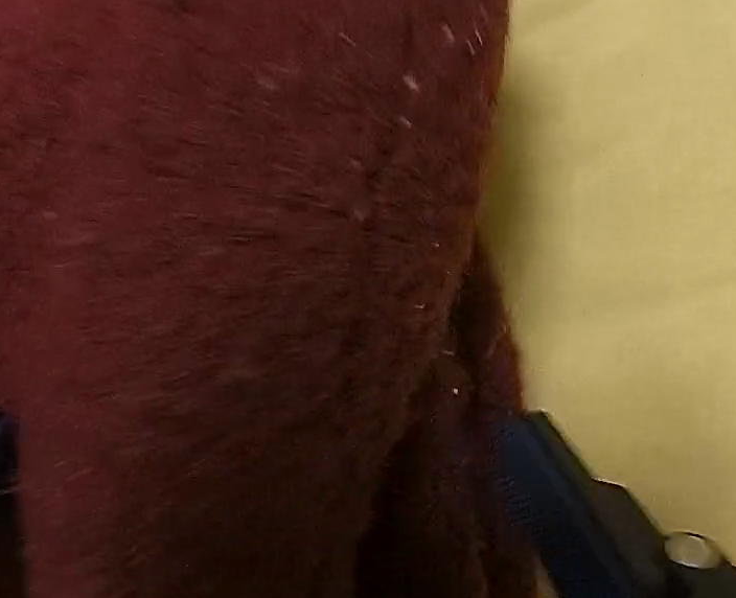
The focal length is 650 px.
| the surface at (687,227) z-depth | 13.9 cm |
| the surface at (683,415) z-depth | 13.6 cm |
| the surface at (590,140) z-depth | 14.4 cm |
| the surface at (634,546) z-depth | 7.8 cm |
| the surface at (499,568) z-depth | 12.5 cm |
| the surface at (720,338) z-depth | 13.6 cm |
